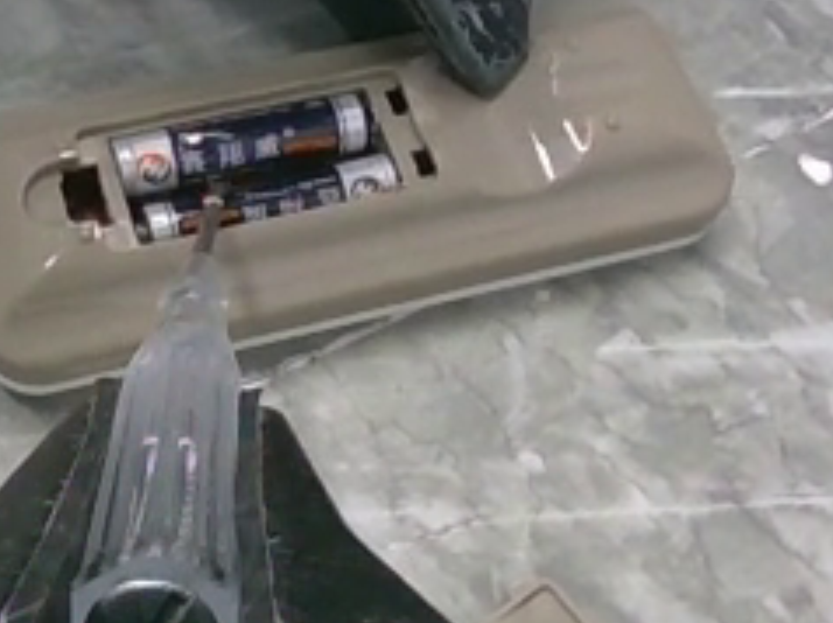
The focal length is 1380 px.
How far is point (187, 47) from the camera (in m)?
0.265
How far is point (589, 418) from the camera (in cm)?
22.8
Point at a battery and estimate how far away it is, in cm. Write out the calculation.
Position in the image: (327, 127)
Endpoints: (118, 169), (372, 119)
Apparent span = √((372 − 118)² + (169 − 119)²) = 259 px
Physical span ≈ 4.4 cm
Depth = focal length × physical span ÷ apparent span = 1380 × 4.4 ÷ 259 = 23.4 cm
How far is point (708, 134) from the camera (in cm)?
24.1
